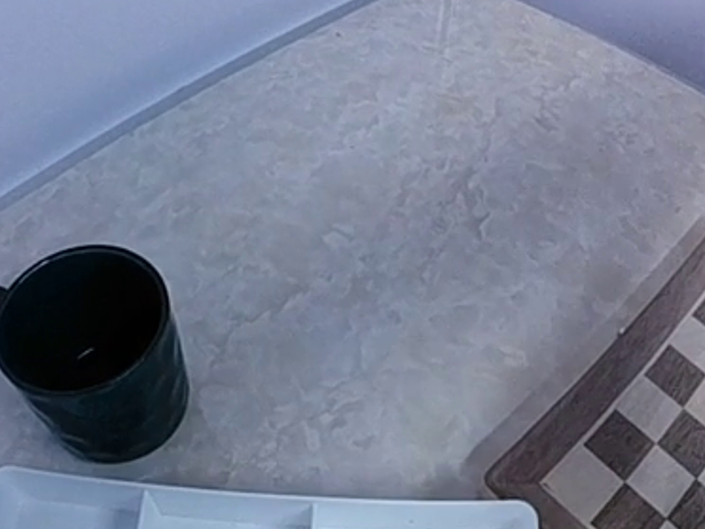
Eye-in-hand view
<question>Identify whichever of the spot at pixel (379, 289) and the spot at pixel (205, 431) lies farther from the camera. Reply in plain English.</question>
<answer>Farther: the spot at pixel (379, 289)</answer>
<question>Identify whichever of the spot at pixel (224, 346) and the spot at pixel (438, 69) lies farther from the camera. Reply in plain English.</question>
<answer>Farther: the spot at pixel (438, 69)</answer>
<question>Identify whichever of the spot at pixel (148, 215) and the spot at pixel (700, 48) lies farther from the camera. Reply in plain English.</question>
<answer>Farther: the spot at pixel (700, 48)</answer>
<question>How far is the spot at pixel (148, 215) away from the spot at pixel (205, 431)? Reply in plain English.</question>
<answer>Approximately 175 mm.</answer>
